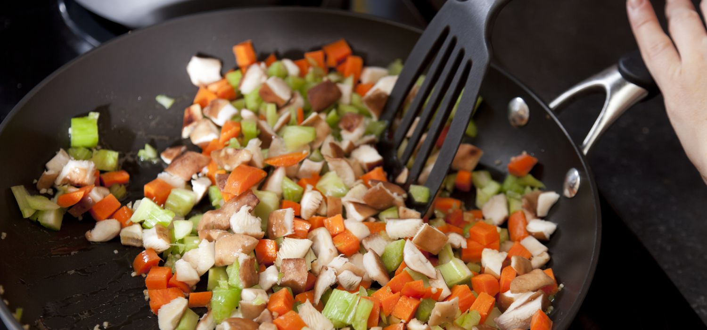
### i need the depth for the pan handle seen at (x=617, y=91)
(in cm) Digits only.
38.9

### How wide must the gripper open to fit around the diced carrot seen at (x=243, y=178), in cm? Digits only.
1.2

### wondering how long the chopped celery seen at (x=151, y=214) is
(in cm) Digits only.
1.8

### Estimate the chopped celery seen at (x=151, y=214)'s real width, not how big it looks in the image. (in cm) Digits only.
1.2

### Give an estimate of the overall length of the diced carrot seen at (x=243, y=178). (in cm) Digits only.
2.1

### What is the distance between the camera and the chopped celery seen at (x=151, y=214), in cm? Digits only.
38.3

